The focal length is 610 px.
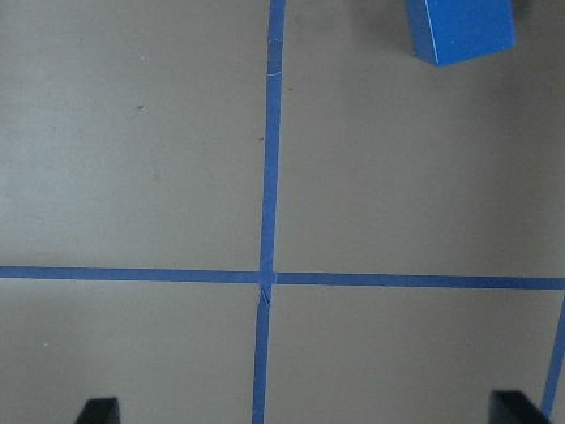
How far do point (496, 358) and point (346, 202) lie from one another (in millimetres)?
185

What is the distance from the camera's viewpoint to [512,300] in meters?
0.487

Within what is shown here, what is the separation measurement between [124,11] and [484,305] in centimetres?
34.8

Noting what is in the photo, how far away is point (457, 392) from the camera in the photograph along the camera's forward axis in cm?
51.4

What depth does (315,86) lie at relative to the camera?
1.380 ft

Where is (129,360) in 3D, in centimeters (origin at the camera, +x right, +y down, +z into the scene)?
(-12.3, 12.0, 48.9)

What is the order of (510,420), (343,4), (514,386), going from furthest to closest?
(514,386), (343,4), (510,420)

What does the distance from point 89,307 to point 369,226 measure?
0.740 ft

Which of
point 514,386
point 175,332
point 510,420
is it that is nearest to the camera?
point 510,420

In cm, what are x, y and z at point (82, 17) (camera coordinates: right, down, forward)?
(-13.4, -13.0, 39.7)

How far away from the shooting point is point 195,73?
41.4 cm

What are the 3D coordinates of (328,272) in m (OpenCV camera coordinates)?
(0.035, 0.046, 0.471)

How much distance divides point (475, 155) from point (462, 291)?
4.30 inches

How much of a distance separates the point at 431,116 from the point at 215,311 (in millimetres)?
219

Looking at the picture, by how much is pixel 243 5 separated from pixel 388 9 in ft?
0.318

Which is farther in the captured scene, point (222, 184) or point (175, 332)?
point (175, 332)

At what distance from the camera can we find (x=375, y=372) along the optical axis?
504 mm

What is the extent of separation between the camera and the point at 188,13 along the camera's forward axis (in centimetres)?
40.0

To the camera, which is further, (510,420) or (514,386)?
(514,386)

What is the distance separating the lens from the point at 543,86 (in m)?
0.429

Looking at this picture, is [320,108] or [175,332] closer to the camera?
[320,108]

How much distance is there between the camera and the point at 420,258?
470 mm

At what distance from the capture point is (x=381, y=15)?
40.6 centimetres
